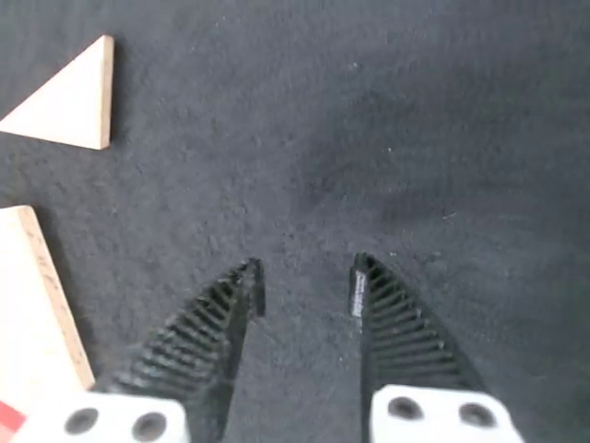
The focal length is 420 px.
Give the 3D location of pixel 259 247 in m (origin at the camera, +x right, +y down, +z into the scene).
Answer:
(-0.011, 0.012, 0.149)

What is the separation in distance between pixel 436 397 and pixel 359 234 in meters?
0.072

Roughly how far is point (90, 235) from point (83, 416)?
0.091 meters

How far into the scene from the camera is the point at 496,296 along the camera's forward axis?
146 mm

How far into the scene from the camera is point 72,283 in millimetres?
159

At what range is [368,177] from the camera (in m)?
0.139

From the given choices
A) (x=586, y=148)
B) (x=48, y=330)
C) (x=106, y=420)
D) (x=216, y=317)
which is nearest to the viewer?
(x=106, y=420)

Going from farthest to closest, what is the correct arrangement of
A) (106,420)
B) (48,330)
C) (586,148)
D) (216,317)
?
(48,330) > (586,148) > (216,317) > (106,420)

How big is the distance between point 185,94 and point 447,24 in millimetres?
84

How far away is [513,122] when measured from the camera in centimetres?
13.1

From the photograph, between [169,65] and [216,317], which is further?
[169,65]

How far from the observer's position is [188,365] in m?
0.088

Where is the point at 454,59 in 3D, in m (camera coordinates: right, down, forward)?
(0.050, -0.047, 0.128)

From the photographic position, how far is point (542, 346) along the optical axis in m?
0.149

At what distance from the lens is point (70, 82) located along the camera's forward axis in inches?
5.29

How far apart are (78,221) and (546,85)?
0.162 m

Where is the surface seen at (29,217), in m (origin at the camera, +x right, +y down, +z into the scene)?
(-0.092, 0.001, 0.149)

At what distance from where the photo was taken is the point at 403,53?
129 mm

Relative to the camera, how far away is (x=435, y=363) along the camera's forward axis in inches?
3.47

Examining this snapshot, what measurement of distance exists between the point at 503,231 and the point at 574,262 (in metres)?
0.026

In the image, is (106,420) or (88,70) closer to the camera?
(106,420)

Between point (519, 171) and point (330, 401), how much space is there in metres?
0.107

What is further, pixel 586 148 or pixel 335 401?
pixel 335 401
